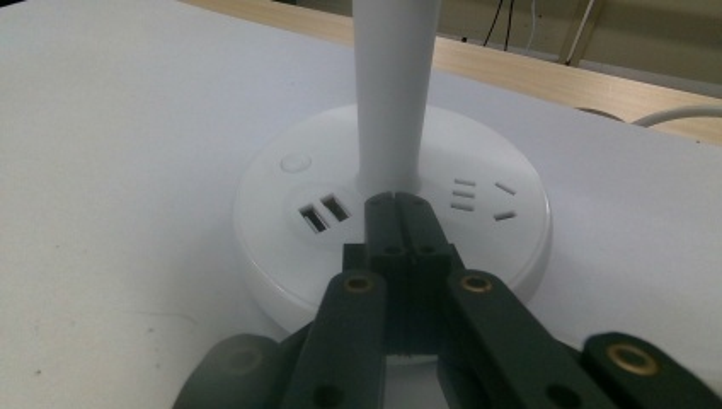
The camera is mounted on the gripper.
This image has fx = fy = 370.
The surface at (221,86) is 0 millimeters above the table.
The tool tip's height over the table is 37 millimeters.
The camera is 123 millimeters above the table.
